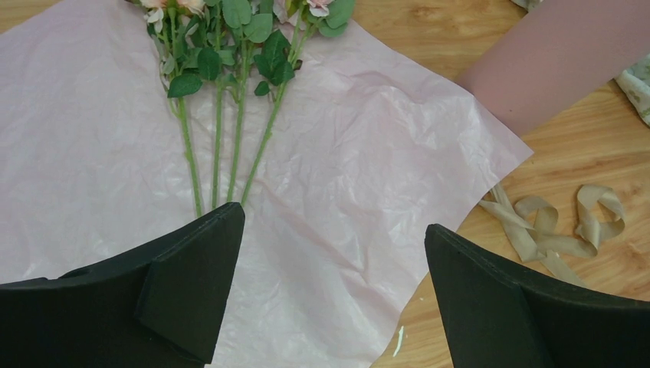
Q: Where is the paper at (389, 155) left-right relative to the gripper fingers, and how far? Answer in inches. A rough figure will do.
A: right 3
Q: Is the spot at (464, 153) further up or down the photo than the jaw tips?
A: up
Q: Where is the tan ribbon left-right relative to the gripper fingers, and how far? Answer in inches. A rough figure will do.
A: right 11
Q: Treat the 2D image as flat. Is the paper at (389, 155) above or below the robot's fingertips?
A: above
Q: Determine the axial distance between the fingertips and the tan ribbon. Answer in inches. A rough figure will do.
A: 6
